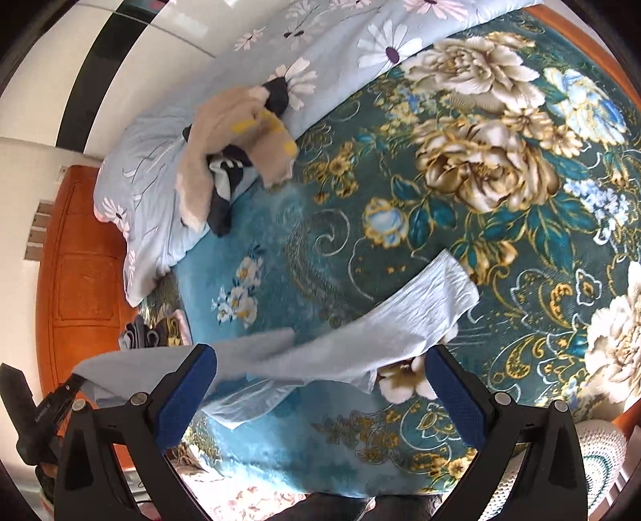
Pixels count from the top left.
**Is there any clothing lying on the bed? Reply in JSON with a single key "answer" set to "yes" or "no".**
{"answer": "yes"}

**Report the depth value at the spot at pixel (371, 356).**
32.9 cm

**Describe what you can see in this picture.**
Two black gripper jaws with blue pads reach over a bed with a teal floral cover, where a pale grey garment and some beige and black clothing lie near a light blue flowered cloth.

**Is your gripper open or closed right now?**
It is open.

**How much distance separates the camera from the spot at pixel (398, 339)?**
32.2 cm

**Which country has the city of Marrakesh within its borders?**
Marrakesh is in Morocco.

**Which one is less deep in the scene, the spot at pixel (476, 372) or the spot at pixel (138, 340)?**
the spot at pixel (476, 372)

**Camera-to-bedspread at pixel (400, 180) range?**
36.4 cm

